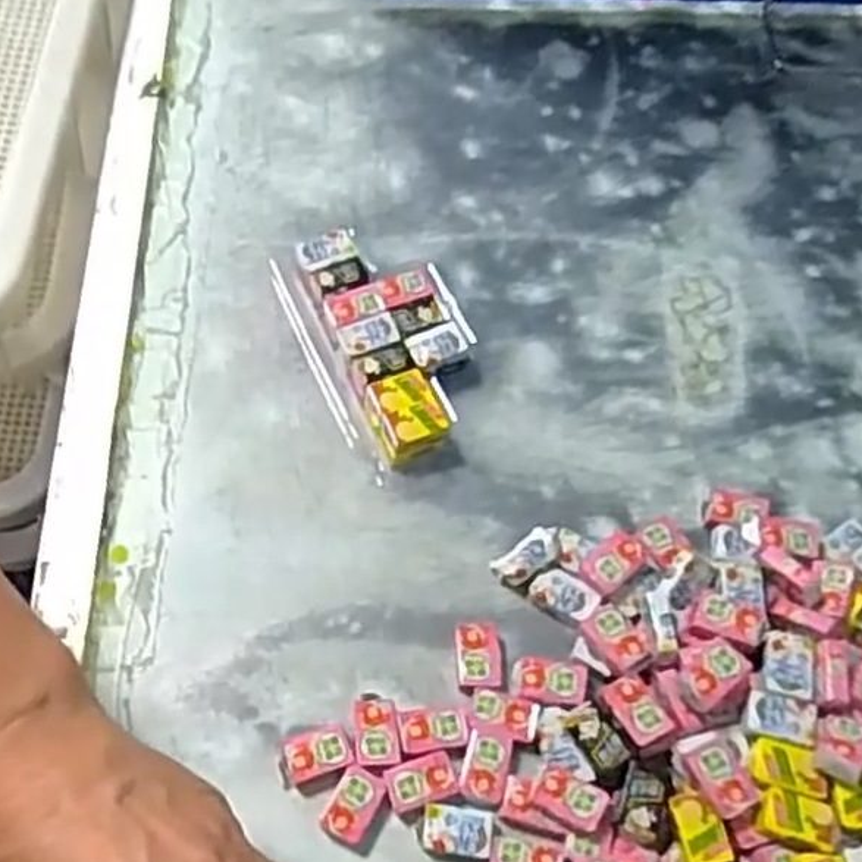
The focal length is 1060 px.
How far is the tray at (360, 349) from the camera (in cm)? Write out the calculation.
Edge pixels: (333, 229), (438, 449)
Physical span ~ 11.3 cm
Span in pixels = sqrt((438 - 333)**2 + (449 - 229)**2) = 244 px
Depth = focal length * physical span / span in pixels = 1060 * 11.3 / 244 = 49.1 cm
